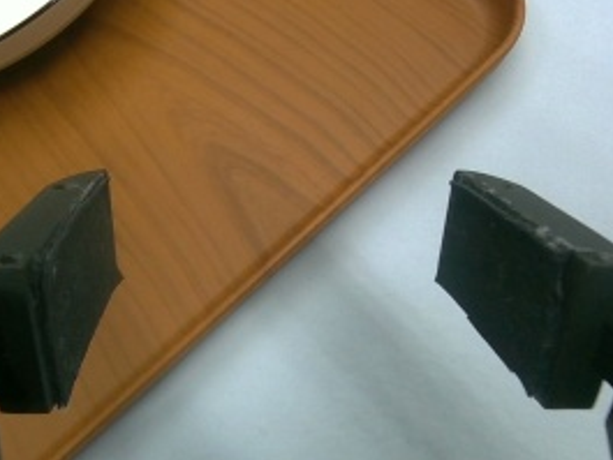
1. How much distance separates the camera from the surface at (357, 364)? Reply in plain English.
It's 0.144 m away.
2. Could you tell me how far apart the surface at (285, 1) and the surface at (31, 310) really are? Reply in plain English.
0.168 m
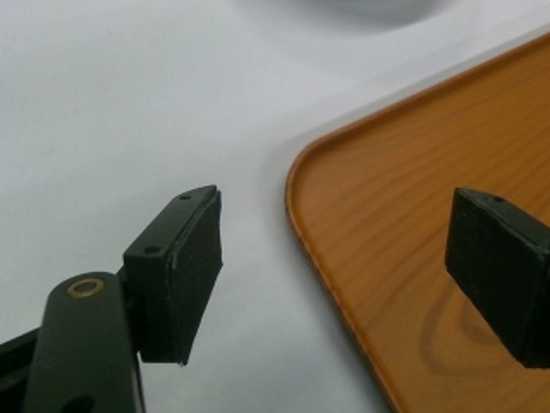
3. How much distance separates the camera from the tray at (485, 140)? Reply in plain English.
It's 0.212 m away.
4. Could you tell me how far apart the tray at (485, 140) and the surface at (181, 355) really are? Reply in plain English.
0.208 m
